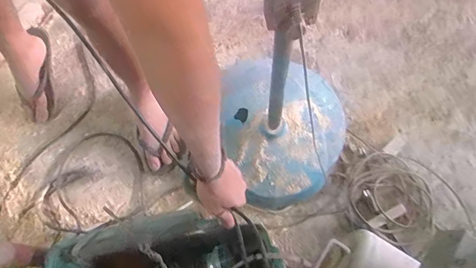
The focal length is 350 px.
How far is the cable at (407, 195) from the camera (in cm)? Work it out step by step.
Edge pixels: (347, 195), (430, 195)
Physical span ≈ 21.0 cm
Span in the image = 430 − 347 = 83 px
Distance = focal length × physical span ÷ span in the image = 350 × 21.0 ÷ 83 = 88.6 cm
